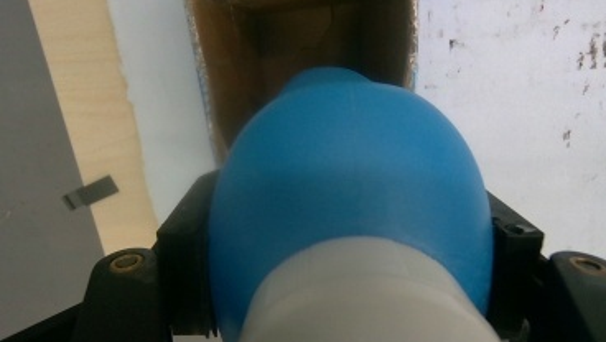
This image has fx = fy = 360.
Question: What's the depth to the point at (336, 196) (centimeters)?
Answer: 6.8 cm.

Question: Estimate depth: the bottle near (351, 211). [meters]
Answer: Somewhere near 0.067 m.

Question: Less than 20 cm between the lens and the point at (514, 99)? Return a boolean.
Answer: False

